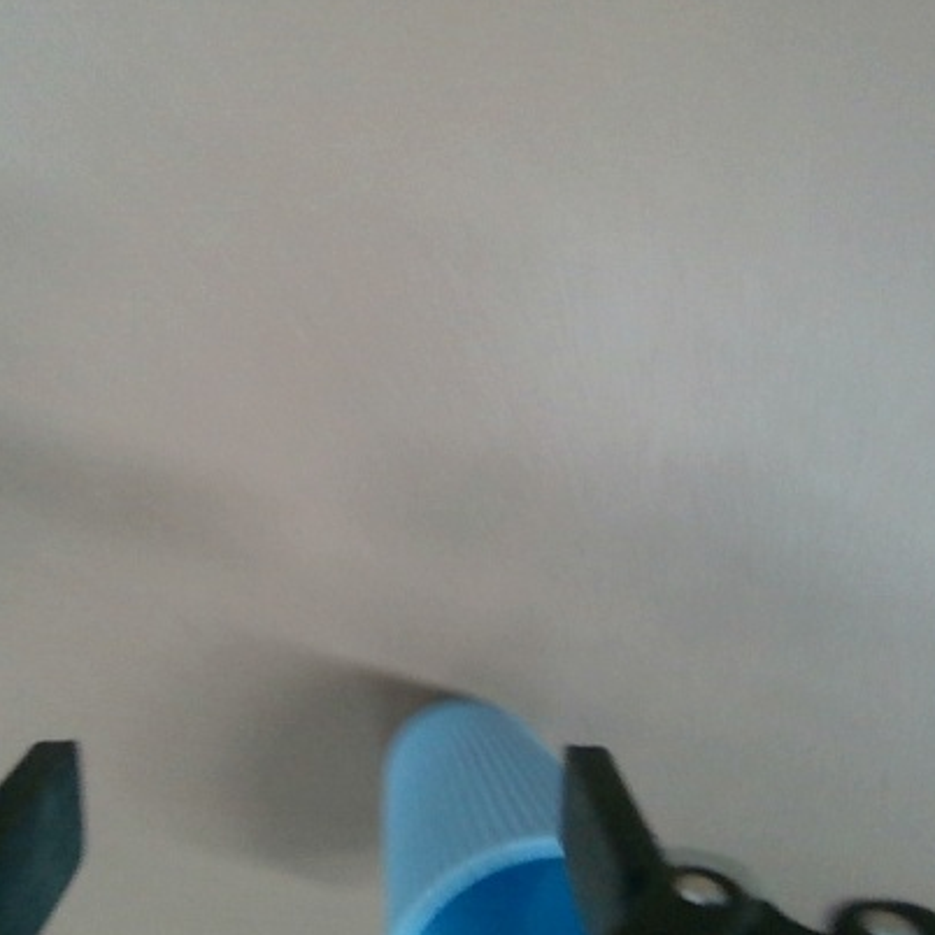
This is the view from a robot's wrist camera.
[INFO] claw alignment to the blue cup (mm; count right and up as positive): [+37, -61]
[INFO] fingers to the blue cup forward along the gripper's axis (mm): 67
